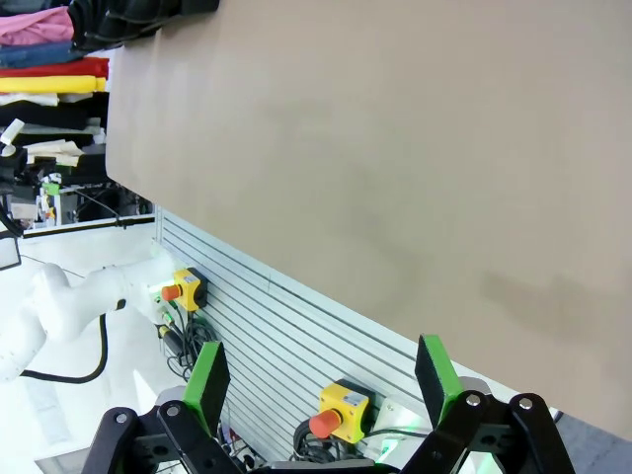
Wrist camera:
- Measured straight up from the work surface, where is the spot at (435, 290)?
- Approx. 0.000 m
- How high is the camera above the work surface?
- Approx. 0.294 m
